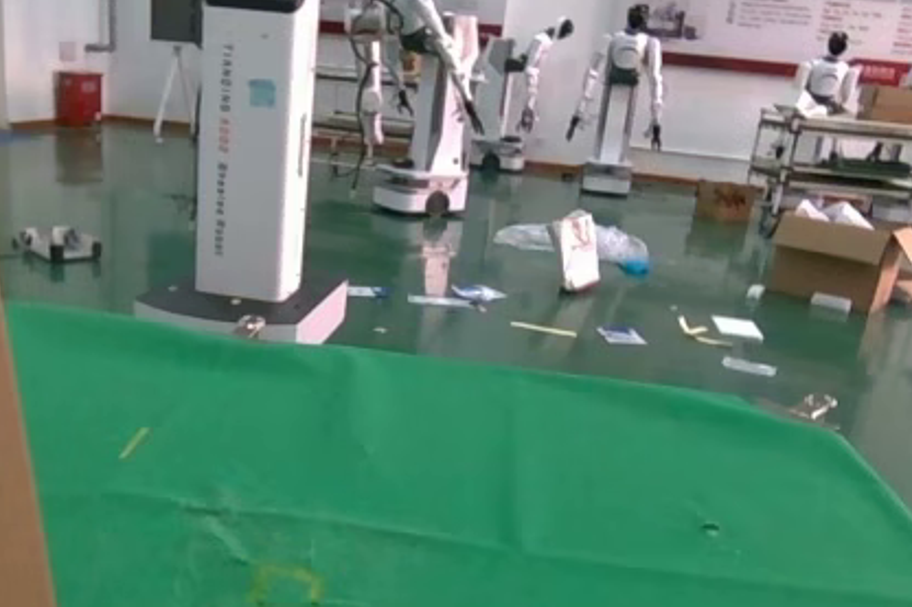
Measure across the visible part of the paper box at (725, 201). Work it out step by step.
True span ≈ 37.1 cm
Edge pixels: (698, 198), (755, 205)
Apparent span = √((755 - 698)² + (205 - 198)²) = 57 px
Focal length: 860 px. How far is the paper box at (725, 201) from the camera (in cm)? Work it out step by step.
Distance = focal length × true span / apparent span = 860 × 37.1 / 57 = 559.8 cm
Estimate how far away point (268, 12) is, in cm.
230.0
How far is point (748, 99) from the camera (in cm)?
598.1
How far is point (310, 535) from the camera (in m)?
0.524
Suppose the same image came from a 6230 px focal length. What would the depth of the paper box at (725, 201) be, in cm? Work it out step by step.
Distance = focal length × true span / apparent span = 6230 × 37.1 / 57 = 4055.0 cm
